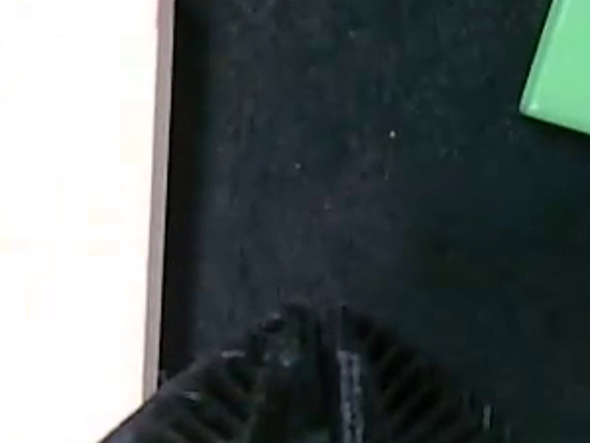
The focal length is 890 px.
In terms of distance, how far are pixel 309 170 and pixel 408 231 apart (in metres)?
0.02

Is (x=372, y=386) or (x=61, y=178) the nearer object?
(x=372, y=386)

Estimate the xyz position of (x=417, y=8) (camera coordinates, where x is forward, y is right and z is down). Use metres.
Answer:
(0.136, 0.019, -0.033)

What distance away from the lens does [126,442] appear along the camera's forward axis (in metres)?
0.10

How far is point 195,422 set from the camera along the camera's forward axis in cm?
10.6

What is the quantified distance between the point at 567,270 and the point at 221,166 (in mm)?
58

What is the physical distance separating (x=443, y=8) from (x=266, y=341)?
2.26 inches

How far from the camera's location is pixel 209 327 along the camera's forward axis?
0.15 m

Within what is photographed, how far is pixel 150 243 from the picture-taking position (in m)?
0.15

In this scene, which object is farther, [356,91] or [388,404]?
[356,91]

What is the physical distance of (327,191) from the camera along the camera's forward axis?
14.3 cm

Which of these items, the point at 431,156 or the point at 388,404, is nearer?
the point at 388,404

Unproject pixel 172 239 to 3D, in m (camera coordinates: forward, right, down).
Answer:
(0.147, -0.020, 0.003)

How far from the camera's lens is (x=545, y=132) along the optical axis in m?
0.14

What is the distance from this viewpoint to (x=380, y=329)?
0.12 m

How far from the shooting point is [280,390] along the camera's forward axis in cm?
11.3

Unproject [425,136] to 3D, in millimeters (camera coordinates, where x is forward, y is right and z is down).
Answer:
(140, 21, -13)

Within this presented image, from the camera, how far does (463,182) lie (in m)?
0.14

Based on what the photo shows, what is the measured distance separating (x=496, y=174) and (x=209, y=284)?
50 millimetres

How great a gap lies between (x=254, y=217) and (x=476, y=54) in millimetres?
44

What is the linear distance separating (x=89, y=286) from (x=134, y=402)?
21 millimetres
